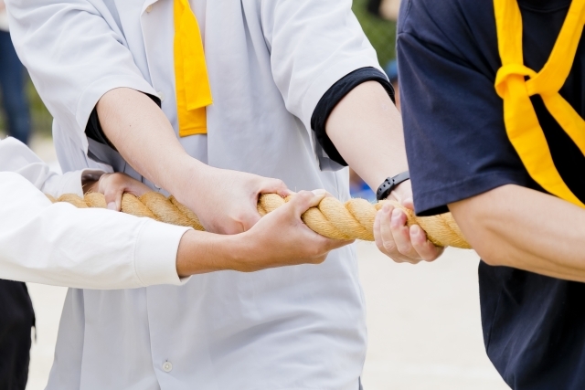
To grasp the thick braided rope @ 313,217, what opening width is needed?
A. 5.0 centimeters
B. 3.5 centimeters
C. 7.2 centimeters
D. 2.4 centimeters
B
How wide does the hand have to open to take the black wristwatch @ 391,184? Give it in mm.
17 millimeters
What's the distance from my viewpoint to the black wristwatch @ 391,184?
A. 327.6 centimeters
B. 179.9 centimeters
B
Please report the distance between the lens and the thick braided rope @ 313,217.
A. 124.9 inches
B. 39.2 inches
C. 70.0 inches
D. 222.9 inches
C
